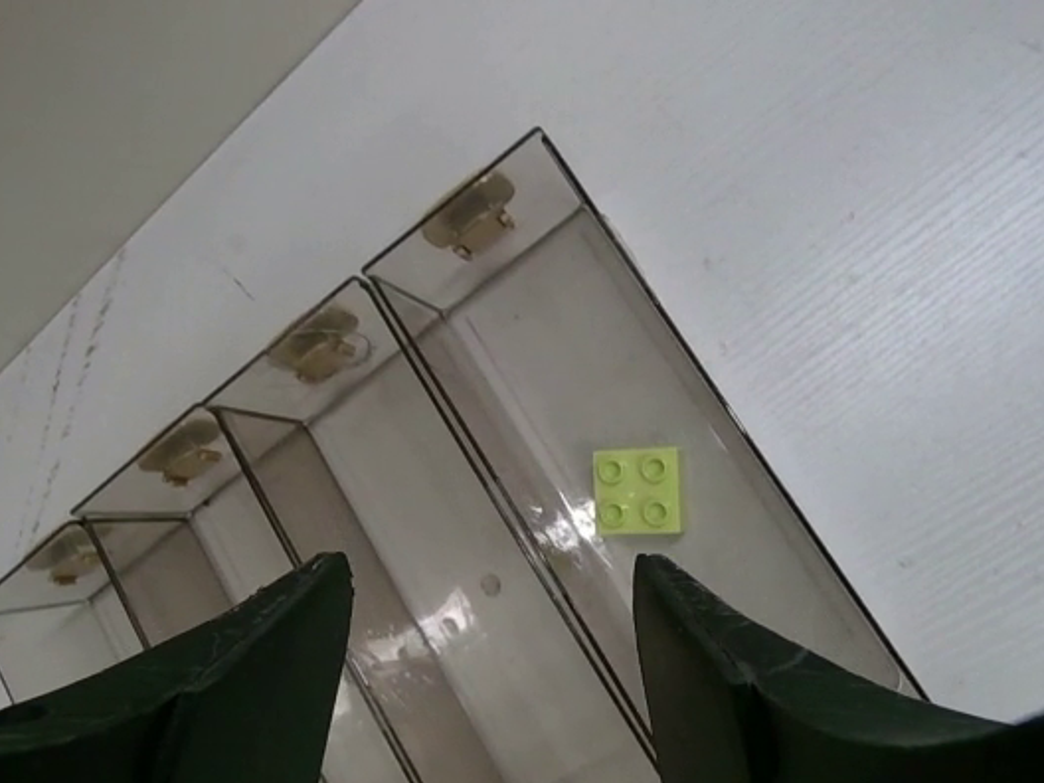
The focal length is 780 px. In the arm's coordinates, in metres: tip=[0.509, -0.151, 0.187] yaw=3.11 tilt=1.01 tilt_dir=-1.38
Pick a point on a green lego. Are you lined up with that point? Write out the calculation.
Green lego: pixel (635, 479)
Going straight down, the gripper lands at: (641, 559)
Error right in the image ≈ 0.003 m
Error up in the image ≈ 0.029 m
Image right, in the arm's axes = (cos(yaw), sin(yaw)) = (cos(3.11), sin(3.11)) = (-1.000, 0.032)
Image up, in the arm's axes = (-sin(yaw), cos(yaw)) = (-0.032, -1.000)
Move = error right * image right + error up * image up = 0.003 * (-1.000, 0.032) + 0.029 * (-0.032, -1.000) = (-0.004, -0.029) m
Goal = tip + move = (0.509, -0.151) + (-0.004, -0.029) = (0.505, -0.180) m
Length of the move = sqrt((-0.004)^2 + (-0.029)^2) = 0.029 m
Lined up (within 0.02 m)? 0.029 >= 0.02, so no
